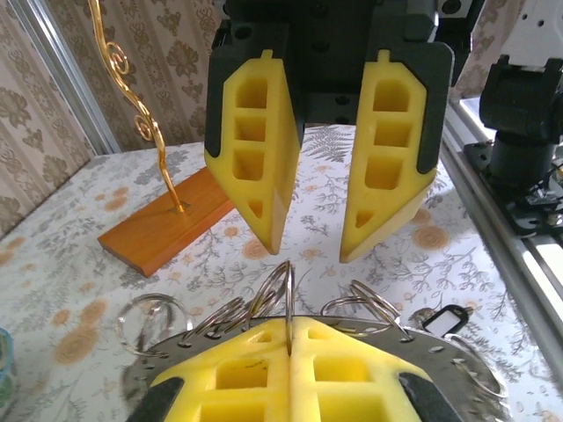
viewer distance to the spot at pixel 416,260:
36.3 cm
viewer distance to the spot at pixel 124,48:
68.6 cm
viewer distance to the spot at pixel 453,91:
66.6 cm
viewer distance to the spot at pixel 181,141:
80.6 cm
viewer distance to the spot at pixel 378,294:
33.7 cm
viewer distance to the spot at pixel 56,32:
67.8 cm
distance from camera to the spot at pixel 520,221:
36.9 cm
